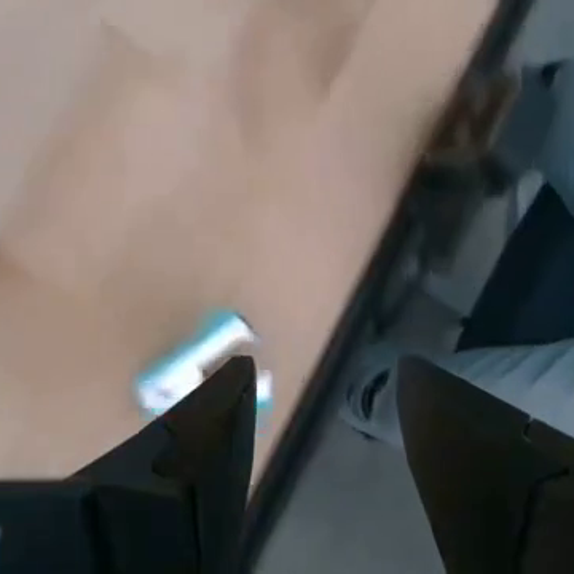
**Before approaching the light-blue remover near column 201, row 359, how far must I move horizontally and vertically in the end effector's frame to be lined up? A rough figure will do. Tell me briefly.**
Go 2 inches to the left and 2 inches down.

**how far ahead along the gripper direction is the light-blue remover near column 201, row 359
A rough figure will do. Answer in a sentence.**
Along where the gripper points, the separation between its tips and the light-blue remover near column 201, row 359 is 4 inches.

